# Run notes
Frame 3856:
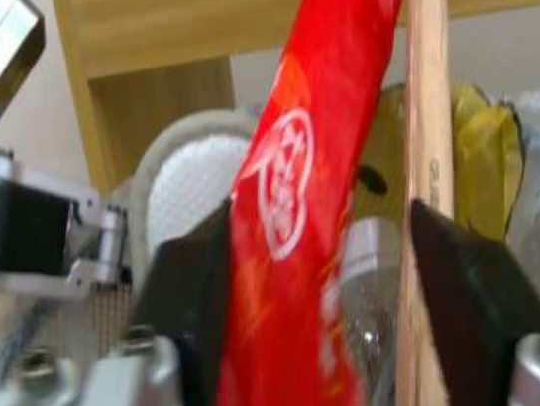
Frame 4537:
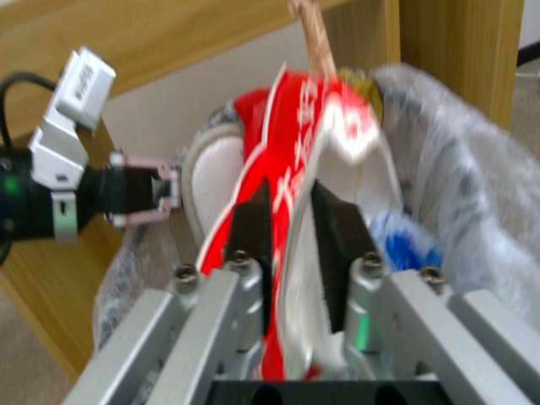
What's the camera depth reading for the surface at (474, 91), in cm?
34 cm
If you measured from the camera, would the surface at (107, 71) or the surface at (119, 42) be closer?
the surface at (107, 71)
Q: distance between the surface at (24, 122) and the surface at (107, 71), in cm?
21 cm
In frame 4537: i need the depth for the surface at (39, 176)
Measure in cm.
15 cm
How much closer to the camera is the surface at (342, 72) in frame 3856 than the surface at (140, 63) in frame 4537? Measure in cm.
16 cm
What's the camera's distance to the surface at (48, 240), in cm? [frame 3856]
19 cm
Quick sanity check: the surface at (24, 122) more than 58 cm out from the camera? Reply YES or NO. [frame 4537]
NO
